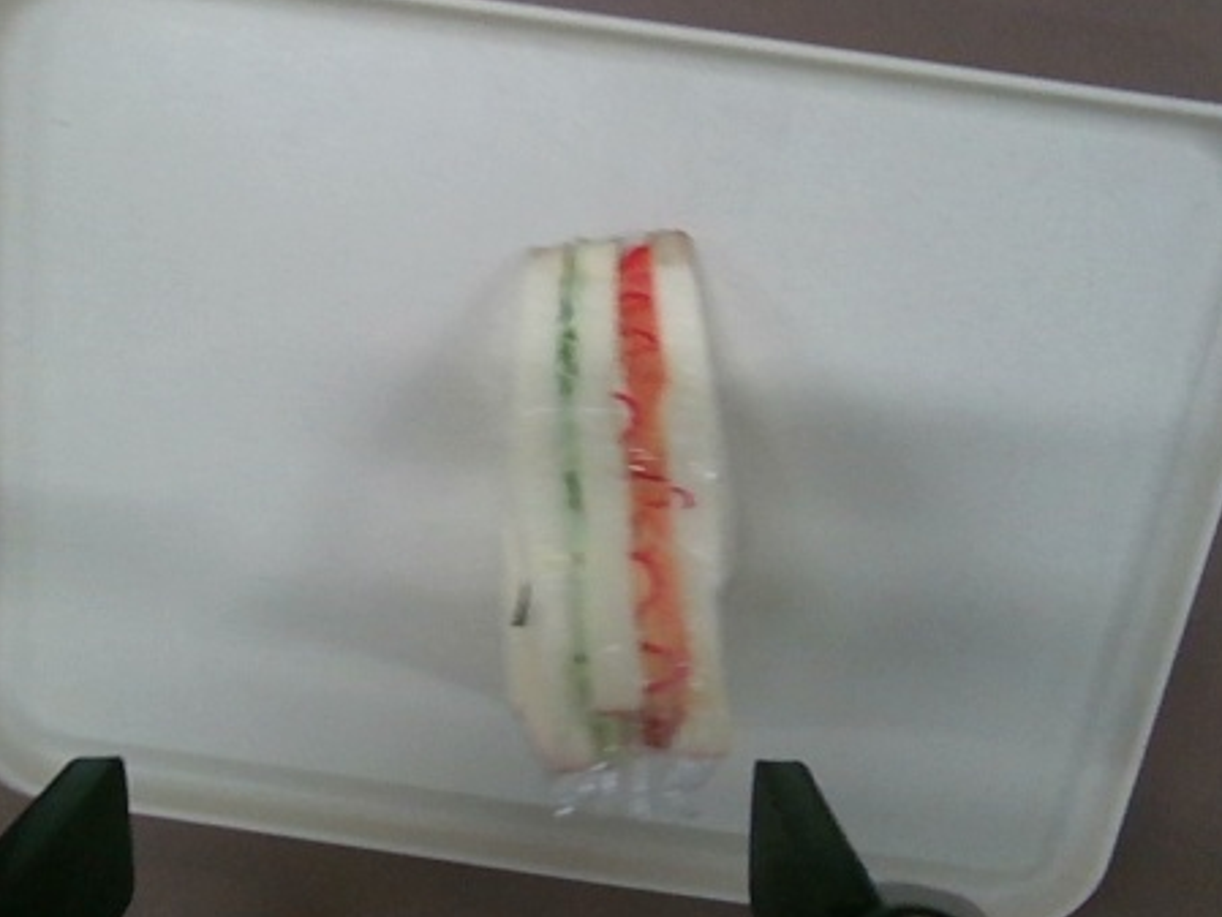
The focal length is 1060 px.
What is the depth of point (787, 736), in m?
0.34
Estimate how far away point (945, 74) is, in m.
0.29
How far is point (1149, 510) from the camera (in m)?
0.32
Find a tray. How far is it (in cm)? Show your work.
Position in the image: (197, 311)
Endpoints: (525, 872), (644, 26)
Size in the image = sqrt((644 - 525)**2 + (872 - 26)**2) = 854 px
True size ~ 27.1 cm
Depth = focal length * true size / size in the image = 1060 * 27.1 / 854 = 33.6 cm
